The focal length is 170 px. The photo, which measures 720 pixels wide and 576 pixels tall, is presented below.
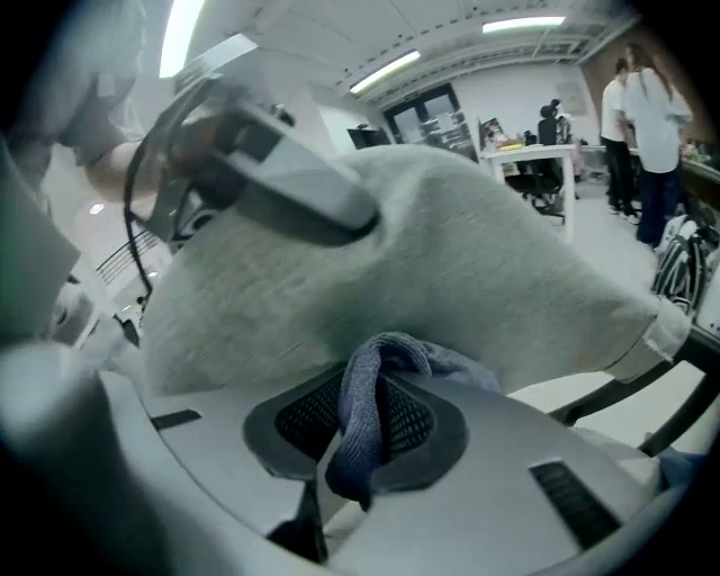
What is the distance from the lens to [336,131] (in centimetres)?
222.1

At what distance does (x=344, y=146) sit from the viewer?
2.355 metres

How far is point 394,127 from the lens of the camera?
360.2cm

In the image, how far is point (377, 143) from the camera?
2.332m
